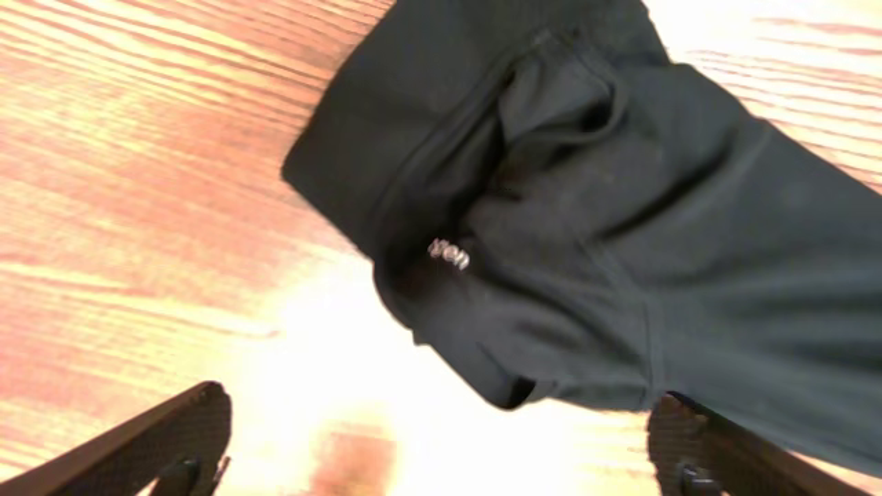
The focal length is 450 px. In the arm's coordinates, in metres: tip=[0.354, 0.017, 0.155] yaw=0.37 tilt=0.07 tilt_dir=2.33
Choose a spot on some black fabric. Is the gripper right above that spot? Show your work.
Black fabric: at (516, 137)
Where the gripper would land: (449, 197)
Error right in the image ~ 0.034 m
Error up in the image ~ 0.034 m
Image right, in the arm's axes = (cos(yaw), sin(yaw)) = (cos(0.37), sin(0.37)) = (0.932, 0.362)
Image up, in the arm's axes = (-sin(yaw), cos(yaw)) = (-0.362, 0.932)
Move = error right * image right + error up * image up = 0.034 * (0.932, 0.362) + 0.034 * (-0.362, 0.932) = (0.019, 0.044) m
Target = tip + move = (0.354, 0.017) + (0.019, 0.044) = (0.373, 0.061) m
Length of the move = sqrt(0.019**2 + 0.044**2) = 0.048 m
Lined up (within 0.02 m)? 0.048 >= 0.02, so no
